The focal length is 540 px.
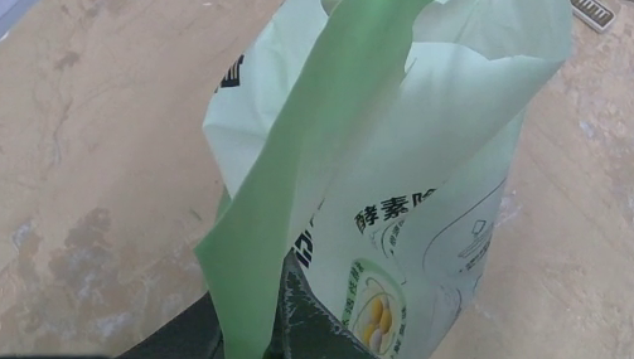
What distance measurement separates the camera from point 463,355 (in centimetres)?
37.8

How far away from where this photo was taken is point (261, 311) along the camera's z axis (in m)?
0.094

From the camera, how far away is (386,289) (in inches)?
8.06

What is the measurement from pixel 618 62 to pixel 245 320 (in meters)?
0.510

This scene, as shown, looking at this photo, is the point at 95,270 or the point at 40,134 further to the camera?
the point at 40,134

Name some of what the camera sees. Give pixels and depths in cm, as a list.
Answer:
- printed bag [391, 155]: 18.5 cm

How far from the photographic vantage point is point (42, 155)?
42.5 centimetres

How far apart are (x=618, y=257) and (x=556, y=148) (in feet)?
0.320

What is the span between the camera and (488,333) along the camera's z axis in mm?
386

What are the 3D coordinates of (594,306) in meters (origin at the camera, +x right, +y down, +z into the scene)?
(0.200, 0.092, 0.398)

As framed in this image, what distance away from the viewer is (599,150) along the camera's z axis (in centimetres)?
45.5

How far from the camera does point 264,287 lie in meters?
0.095

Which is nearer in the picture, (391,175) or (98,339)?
(391,175)

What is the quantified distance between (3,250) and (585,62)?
20.10 inches

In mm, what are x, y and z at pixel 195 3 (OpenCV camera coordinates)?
(-114, -165, 500)

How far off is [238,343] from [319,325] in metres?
0.014

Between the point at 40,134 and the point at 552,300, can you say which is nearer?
the point at 552,300

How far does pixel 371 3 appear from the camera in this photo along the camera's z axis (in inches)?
4.96
